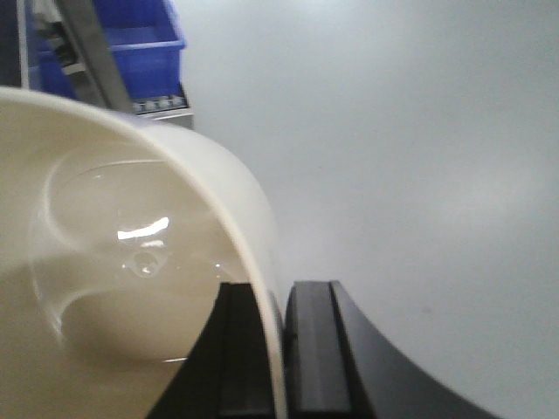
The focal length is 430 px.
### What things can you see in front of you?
I can see a pale rounded container, dark gripper fingers, something blue at the top left with a grey metallic strip beside it, and a plain grey surface.

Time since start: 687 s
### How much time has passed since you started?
687 seconds have passed since I started.

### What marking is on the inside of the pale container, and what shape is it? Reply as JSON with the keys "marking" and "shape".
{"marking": "small moulded mark", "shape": "circle"}

### Can you tell how far the point at <113, 262> is from the camera? A rough figure will do.
17 cm

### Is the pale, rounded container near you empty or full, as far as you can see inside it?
The part of its inside that I can see looks empty.

